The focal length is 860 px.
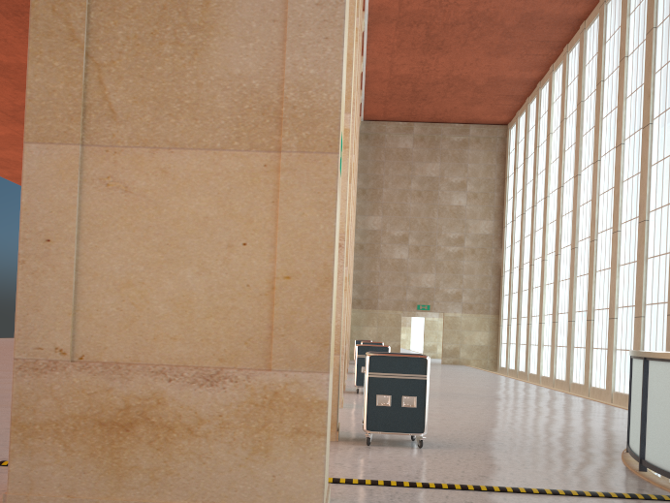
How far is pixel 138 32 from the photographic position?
836 cm

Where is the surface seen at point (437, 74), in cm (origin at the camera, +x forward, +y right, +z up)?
(5160, 601, 1035)

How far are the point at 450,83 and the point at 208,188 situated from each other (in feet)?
154

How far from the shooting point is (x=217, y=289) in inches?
319

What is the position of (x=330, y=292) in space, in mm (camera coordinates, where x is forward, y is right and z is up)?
(8053, -46, -384)

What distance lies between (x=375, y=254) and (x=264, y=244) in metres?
54.2

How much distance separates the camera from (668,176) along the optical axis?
98.4 ft

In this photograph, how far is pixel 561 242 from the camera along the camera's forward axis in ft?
147

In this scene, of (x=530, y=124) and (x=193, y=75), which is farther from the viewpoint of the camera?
(x=530, y=124)

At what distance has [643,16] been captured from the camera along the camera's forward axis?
1337 inches

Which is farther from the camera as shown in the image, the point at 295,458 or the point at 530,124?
the point at 530,124

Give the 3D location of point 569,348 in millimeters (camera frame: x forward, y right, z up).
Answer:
(41179, 11237, -4660)

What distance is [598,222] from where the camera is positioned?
3809cm

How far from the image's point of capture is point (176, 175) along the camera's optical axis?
8.22 meters

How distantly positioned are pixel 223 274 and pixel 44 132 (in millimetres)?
2200

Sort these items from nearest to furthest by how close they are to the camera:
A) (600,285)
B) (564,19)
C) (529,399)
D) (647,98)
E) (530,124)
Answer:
(529,399) → (647,98) → (600,285) → (564,19) → (530,124)

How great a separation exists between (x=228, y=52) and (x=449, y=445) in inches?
341

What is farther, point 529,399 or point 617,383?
point 617,383

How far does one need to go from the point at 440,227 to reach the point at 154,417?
5521 cm

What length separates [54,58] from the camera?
27.3 feet

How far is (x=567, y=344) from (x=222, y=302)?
35.9m

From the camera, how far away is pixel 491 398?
88.3 ft

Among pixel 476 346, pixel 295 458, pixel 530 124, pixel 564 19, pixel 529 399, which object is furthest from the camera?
pixel 476 346
